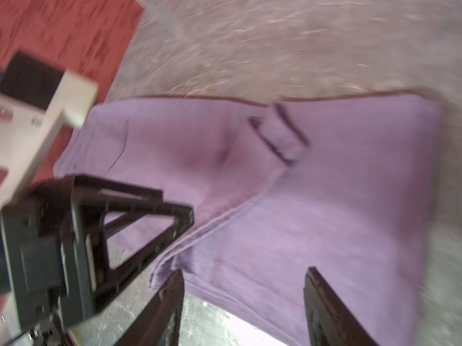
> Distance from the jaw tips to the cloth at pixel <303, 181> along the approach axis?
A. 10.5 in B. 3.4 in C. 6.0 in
C.
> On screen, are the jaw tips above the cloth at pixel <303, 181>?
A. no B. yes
A.
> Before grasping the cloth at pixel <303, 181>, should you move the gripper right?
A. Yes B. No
A.
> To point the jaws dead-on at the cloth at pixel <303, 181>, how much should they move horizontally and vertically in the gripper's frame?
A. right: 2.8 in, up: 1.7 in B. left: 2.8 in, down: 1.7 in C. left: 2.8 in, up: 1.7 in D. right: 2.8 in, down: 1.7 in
D.
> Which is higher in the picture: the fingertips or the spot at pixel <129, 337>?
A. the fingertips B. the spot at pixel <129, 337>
A.
